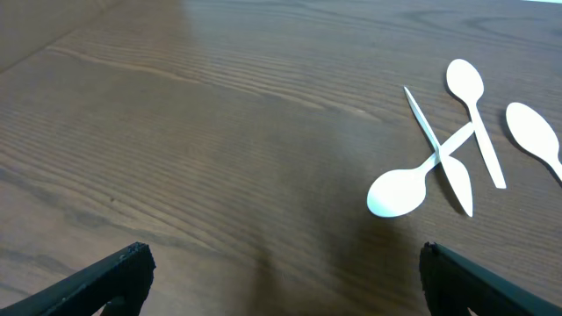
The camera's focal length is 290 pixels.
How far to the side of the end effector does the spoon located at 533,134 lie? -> It's 0.233 metres to the right.
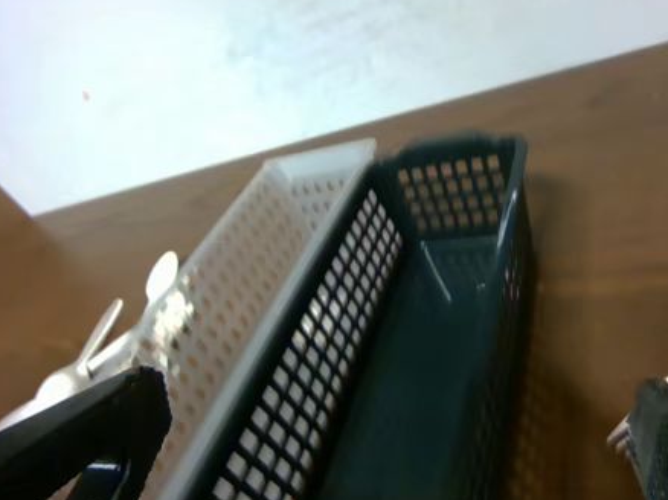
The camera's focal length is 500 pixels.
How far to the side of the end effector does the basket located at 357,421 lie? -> It's 0.025 metres to the left.
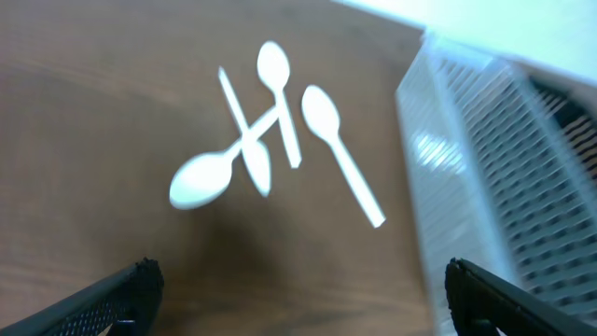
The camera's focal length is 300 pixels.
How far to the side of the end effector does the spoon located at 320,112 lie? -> It's 0.023 metres to the right.
